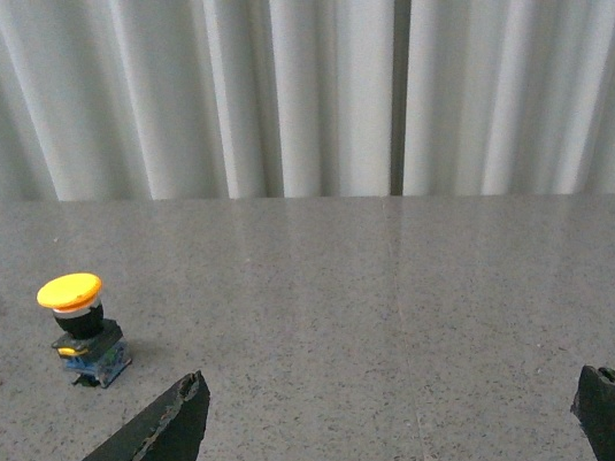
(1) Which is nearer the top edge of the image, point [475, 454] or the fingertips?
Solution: The fingertips
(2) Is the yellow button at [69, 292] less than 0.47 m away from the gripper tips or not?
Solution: Yep
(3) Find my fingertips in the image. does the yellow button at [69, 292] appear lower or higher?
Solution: Higher
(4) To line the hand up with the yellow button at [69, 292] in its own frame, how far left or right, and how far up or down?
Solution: 0.187 m left, 0.086 m down
